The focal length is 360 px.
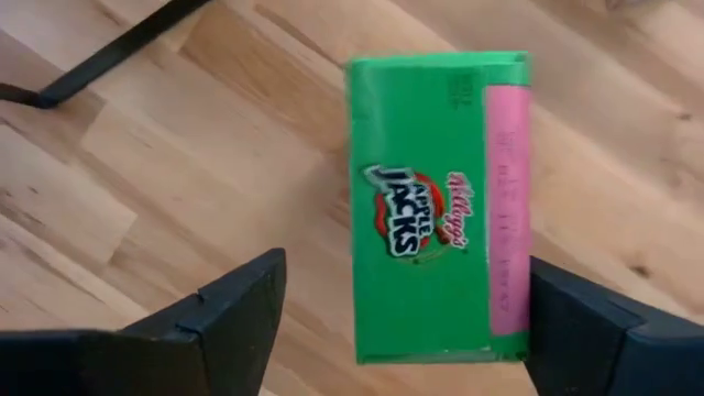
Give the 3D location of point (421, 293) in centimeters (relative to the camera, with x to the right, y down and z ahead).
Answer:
(1.4, 2.1, 8.0)

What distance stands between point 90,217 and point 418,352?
209 millimetres

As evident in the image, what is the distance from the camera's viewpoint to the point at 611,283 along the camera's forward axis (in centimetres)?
20.1

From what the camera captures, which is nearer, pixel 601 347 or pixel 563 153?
pixel 601 347

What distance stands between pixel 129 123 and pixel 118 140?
0.011 metres

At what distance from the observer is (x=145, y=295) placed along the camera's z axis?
0.205 m

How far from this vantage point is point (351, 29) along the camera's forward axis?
19.7 centimetres

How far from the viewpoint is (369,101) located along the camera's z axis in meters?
0.079

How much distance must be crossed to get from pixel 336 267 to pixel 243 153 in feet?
0.272

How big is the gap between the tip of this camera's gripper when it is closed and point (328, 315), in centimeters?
11.0

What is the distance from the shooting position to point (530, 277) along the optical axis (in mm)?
84

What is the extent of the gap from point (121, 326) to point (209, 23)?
180mm

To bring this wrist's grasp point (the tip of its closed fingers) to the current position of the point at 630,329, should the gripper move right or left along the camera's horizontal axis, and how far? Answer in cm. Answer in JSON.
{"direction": "right", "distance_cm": 3.5}

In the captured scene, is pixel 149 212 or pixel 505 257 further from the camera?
pixel 149 212

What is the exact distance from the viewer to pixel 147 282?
8.05 inches

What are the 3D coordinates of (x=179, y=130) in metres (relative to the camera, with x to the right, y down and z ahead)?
(-0.101, -0.039, 0.201)

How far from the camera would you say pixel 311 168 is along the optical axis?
0.201m

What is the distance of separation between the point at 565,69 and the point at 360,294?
187 millimetres

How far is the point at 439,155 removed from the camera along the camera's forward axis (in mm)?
79

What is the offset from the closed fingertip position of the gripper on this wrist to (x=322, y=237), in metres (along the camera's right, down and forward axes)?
(-0.031, 0.003, 0.093)

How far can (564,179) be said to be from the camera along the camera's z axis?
19.9 cm

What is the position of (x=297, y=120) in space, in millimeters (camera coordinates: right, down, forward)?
(-34, -44, 200)

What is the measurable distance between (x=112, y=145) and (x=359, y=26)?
6.08 inches

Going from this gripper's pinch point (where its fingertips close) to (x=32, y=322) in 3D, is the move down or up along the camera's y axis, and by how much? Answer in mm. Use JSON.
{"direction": "down", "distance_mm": 53}

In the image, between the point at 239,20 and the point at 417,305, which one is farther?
the point at 239,20
